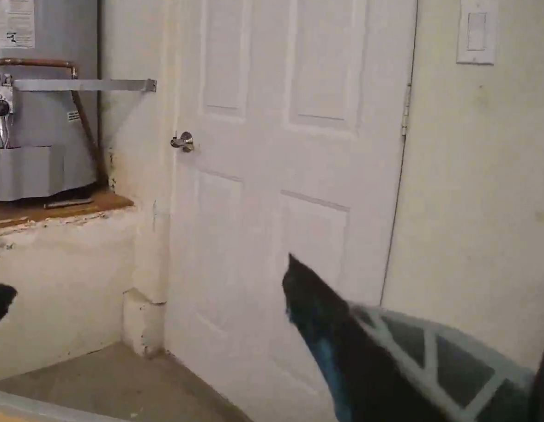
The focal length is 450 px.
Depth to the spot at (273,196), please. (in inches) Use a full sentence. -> Relative to the camera, the spot at (273,196) sits at a depth of 51.1 in.
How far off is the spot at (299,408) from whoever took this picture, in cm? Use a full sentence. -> Looking through the camera, the spot at (299,408) is about 133.9 cm away.
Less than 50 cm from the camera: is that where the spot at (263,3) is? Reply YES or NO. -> NO
